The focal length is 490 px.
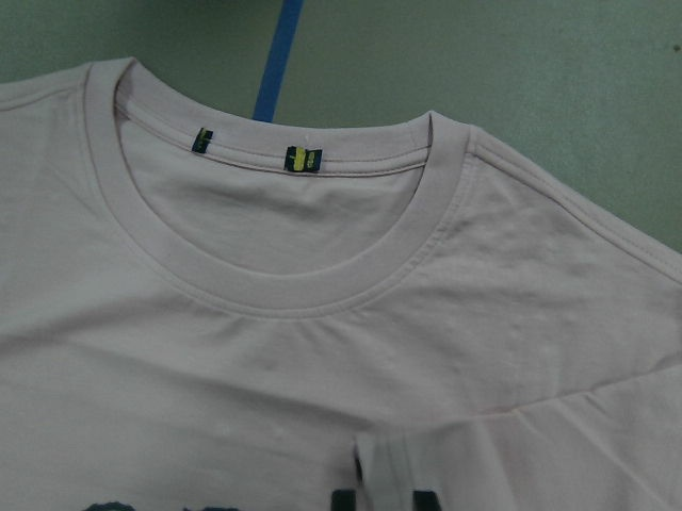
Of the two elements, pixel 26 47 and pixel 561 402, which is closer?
pixel 561 402

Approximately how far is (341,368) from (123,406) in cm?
10.1

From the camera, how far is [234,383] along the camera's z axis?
22.2 centimetres

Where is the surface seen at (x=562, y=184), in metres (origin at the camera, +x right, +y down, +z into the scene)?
(0.101, -0.032, 0.227)

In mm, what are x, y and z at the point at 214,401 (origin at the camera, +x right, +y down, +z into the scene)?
(-57, 67, 221)

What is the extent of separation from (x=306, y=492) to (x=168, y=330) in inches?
3.74

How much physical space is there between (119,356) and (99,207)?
0.074 m

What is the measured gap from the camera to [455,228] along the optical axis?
227 mm

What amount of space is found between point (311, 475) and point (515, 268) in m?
0.128

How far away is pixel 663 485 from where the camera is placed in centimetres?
20.2

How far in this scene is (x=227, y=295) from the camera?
23.0 centimetres

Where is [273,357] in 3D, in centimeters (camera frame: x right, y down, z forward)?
(-3.1, 4.7, 22.3)

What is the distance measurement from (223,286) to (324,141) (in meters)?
0.085

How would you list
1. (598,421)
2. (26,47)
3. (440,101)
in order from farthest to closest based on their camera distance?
1. (26,47)
2. (440,101)
3. (598,421)

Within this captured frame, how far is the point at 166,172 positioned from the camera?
0.794 feet

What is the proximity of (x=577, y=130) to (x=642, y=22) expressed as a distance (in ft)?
0.212

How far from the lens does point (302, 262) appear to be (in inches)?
9.05

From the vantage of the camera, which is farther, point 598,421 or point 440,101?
point 440,101

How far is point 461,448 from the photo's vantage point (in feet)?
0.684

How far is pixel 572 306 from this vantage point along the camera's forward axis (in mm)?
217

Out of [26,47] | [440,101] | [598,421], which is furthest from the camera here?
[26,47]

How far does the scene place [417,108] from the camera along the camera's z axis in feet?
0.782

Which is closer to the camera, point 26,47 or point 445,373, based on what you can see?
point 445,373
